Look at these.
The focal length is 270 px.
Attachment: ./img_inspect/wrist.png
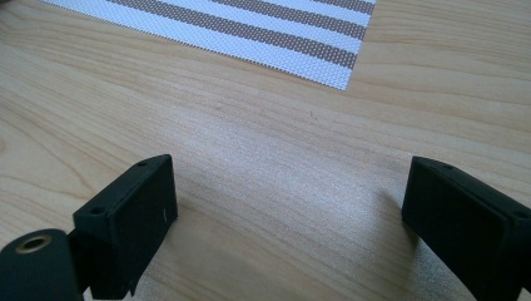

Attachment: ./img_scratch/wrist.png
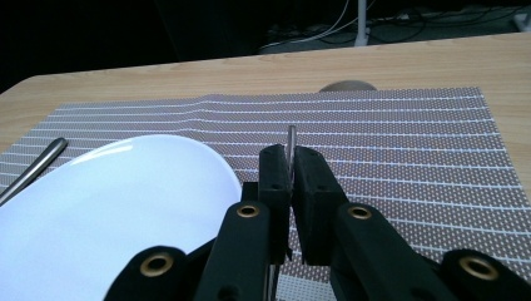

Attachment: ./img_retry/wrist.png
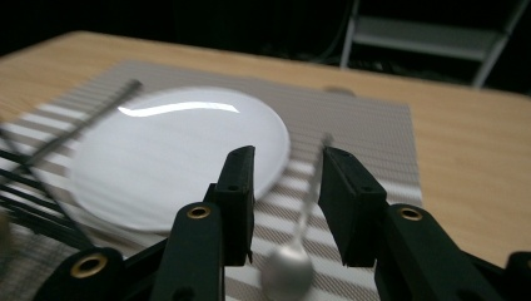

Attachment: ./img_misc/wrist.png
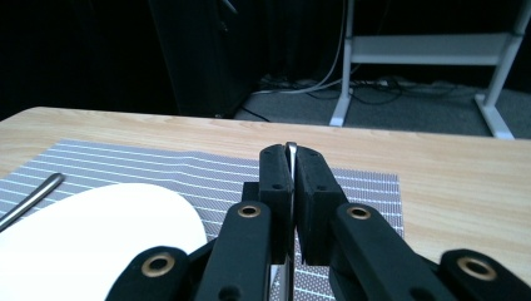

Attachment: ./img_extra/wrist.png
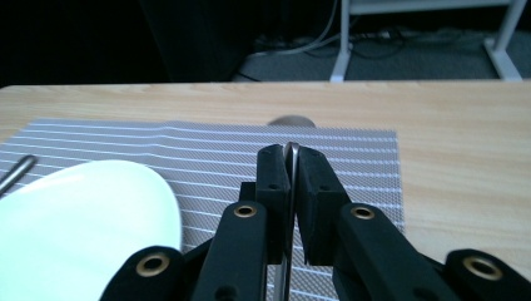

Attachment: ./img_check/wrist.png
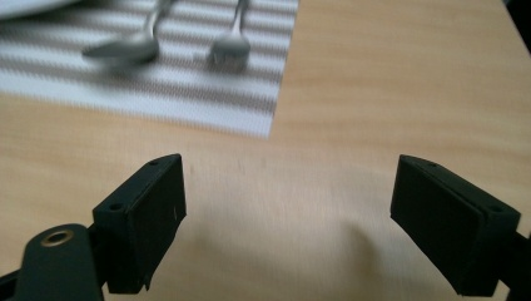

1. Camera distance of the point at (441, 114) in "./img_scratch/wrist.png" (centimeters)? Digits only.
18.1
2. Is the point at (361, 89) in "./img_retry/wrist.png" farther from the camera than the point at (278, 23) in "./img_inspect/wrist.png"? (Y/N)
Y.
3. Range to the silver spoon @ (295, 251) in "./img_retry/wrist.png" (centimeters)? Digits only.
19.5
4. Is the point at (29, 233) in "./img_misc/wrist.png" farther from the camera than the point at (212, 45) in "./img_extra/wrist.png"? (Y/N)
N.
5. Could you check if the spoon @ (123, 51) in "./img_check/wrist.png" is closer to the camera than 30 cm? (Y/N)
Y.
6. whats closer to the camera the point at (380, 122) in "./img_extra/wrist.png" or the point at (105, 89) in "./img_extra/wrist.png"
point at (380, 122) in "./img_extra/wrist.png"
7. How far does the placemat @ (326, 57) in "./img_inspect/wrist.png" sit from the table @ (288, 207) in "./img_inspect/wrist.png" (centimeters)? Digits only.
8.1
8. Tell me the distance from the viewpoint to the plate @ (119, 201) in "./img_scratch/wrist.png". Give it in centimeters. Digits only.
19.0
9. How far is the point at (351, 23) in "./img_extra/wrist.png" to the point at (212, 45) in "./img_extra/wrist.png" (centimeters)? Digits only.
88.9
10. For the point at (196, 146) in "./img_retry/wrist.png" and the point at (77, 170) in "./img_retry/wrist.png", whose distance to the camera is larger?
point at (196, 146) in "./img_retry/wrist.png"
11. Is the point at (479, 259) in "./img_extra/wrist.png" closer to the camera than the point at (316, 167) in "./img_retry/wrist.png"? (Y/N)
Y.
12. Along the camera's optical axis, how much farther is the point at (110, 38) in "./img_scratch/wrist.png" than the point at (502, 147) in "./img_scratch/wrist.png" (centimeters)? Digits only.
109.4
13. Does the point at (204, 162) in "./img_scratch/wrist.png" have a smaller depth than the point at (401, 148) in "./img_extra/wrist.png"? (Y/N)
Y.
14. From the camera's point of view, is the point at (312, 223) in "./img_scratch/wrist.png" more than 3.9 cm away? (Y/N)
Y.
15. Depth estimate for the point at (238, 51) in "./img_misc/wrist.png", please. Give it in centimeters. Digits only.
157.6
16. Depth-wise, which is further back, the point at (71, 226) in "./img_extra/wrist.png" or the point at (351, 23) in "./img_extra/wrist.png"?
point at (351, 23) in "./img_extra/wrist.png"
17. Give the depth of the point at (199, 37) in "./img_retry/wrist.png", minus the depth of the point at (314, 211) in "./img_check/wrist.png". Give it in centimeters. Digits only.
132.4
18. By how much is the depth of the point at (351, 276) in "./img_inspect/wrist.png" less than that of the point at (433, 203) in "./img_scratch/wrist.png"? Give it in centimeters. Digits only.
4.9
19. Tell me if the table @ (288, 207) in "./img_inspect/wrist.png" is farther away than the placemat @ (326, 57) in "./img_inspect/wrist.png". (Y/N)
N.
